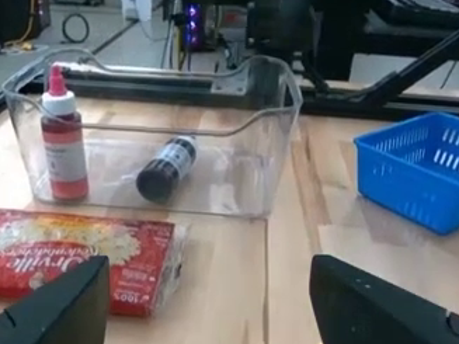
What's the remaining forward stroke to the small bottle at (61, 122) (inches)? around 10.8 in
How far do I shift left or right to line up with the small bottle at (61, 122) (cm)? 10.3 cm left
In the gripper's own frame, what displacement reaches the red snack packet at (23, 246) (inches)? 4.7 in left, then 3.7 in down, then 7.9 in forward
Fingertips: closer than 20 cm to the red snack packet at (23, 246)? no
